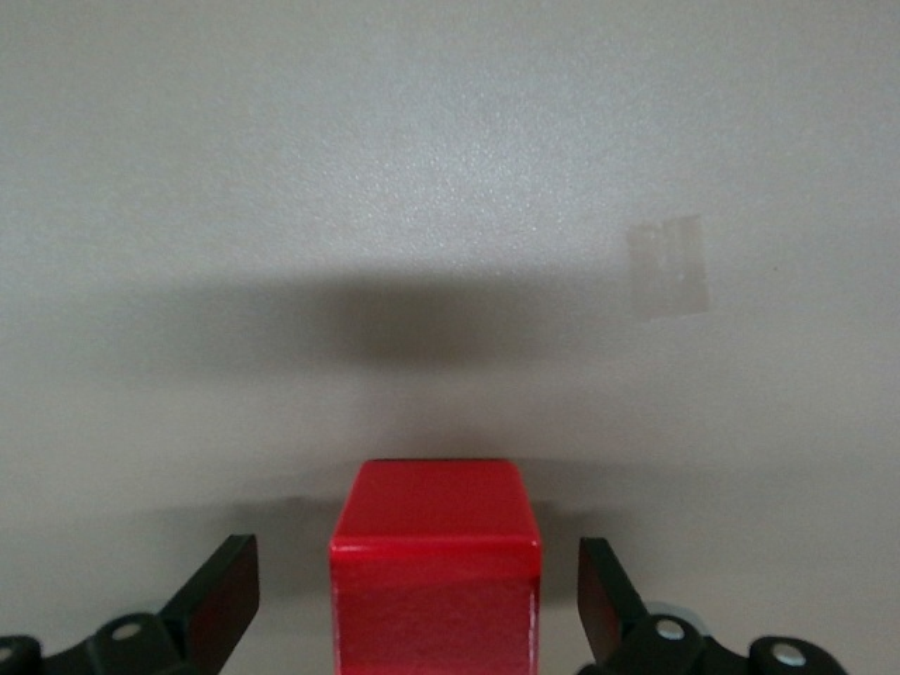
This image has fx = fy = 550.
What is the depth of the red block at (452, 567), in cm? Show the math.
Real size ≈ 4.8 cm
Edge pixels: (331, 567), (539, 567)
Apparent size = 539 − 331 = 208 px
Distance = focal length × real size / apparent size = 550 × 4.8 / 208 = 12.7 cm
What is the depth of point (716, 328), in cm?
16.4
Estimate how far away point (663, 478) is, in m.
0.172
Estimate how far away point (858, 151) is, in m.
0.157
